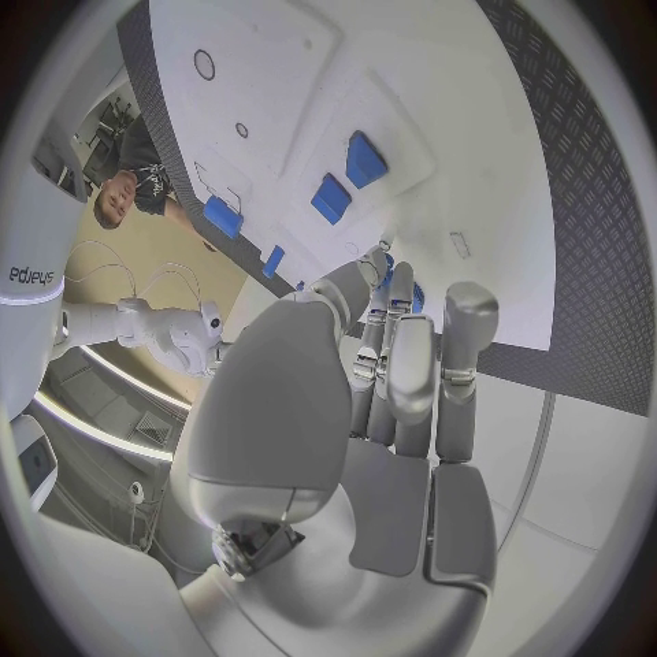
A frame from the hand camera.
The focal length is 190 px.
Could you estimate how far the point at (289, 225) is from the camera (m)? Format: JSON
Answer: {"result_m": 0.202}
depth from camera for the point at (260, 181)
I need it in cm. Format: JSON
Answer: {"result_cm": 15.8}
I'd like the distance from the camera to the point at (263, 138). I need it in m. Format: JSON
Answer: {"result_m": 0.103}
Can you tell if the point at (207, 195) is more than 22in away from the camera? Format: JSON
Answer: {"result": false}
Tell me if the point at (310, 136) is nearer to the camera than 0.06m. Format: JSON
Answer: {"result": false}
